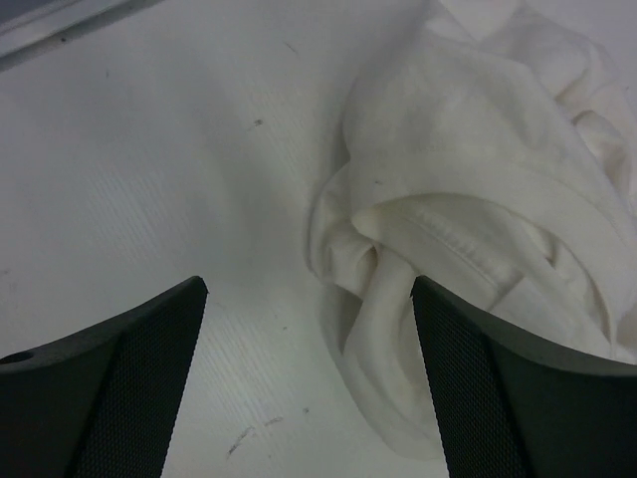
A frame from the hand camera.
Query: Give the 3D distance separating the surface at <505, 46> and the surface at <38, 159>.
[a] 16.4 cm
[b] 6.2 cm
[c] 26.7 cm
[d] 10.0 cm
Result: c
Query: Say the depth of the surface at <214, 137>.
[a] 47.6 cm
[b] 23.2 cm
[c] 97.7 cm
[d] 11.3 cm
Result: b
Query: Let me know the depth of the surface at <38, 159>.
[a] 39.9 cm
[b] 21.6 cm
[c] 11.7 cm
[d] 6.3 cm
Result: b
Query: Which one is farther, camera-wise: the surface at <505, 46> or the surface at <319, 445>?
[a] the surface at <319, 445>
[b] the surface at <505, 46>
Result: a
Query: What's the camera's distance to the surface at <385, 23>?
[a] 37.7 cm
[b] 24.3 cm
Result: b
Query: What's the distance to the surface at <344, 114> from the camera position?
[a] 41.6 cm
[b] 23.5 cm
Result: b
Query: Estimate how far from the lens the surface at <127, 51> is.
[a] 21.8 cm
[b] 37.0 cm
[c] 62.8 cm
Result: a
